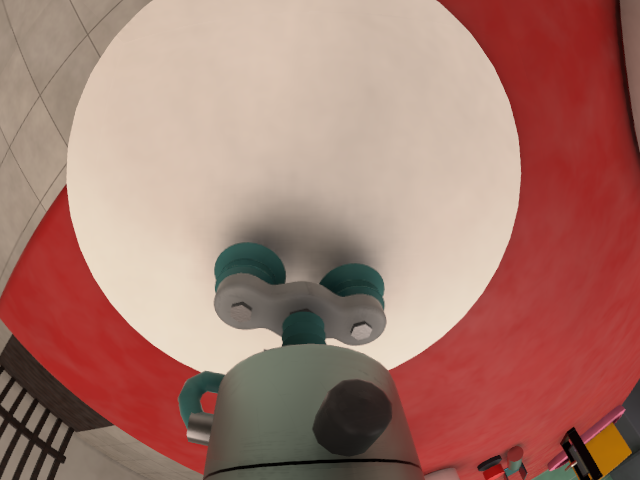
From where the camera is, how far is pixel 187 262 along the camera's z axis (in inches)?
5.61

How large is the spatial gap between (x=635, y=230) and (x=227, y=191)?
40.2 centimetres

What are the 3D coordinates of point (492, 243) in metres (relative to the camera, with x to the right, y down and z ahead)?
(0.104, 0.002, 0.155)

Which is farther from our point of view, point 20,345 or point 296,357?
point 20,345

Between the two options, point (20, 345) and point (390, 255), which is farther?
point (20, 345)

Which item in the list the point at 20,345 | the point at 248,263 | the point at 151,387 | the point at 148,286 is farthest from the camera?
the point at 20,345

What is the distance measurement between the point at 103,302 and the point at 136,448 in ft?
9.287

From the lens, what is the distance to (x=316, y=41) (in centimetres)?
10.3

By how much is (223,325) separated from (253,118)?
11.7 centimetres

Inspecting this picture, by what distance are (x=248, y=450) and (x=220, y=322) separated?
0.128m

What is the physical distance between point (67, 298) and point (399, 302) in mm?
250

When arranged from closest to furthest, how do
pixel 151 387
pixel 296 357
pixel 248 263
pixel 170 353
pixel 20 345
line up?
pixel 296 357, pixel 248 263, pixel 170 353, pixel 151 387, pixel 20 345

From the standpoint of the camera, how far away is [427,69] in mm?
110

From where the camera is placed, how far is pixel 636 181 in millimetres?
161

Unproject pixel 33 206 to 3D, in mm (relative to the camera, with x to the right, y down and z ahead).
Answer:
(-1261, -147, 831)

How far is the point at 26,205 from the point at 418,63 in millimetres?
1539

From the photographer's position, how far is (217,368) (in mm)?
183

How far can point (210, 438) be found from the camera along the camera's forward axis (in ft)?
0.172

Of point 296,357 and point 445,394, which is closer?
point 296,357

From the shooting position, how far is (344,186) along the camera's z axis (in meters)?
0.132

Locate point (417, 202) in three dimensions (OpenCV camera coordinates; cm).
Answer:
(4.8, -1.9, 13.8)

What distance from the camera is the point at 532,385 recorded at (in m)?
0.278

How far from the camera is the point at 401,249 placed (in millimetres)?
149
